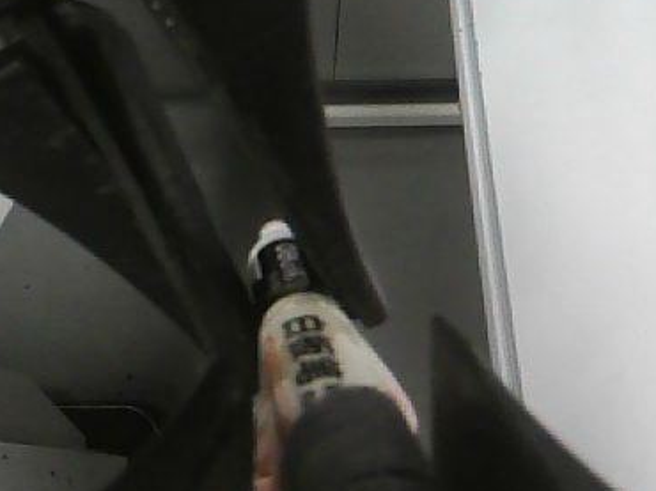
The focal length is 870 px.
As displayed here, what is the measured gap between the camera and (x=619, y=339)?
0.403 metres

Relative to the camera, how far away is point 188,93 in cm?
14.0

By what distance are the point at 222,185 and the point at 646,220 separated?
298 mm

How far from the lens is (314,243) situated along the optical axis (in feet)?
0.489

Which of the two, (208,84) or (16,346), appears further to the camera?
(16,346)

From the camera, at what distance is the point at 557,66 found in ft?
1.505

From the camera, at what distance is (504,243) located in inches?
18.82

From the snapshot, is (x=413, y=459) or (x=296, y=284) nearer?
(x=413, y=459)

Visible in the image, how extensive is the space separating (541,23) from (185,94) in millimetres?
363

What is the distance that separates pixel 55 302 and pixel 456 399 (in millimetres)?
1182

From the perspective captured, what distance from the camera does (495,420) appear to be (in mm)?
92

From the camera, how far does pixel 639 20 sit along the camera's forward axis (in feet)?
1.349

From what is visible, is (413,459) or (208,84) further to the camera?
(208,84)

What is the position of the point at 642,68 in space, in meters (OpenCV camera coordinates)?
(0.148, -0.084, 0.408)

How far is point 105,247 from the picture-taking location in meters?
0.140

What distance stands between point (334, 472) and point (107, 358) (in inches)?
44.57

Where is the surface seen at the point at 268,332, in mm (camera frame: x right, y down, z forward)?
(-10, 14, 141)

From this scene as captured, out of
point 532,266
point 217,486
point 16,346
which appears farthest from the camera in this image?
point 16,346

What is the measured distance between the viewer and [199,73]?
128 millimetres

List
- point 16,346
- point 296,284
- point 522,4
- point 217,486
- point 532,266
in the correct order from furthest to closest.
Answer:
point 16,346, point 522,4, point 532,266, point 296,284, point 217,486

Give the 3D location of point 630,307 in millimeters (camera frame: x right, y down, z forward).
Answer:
(137, 28, 401)

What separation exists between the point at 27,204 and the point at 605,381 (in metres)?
0.332
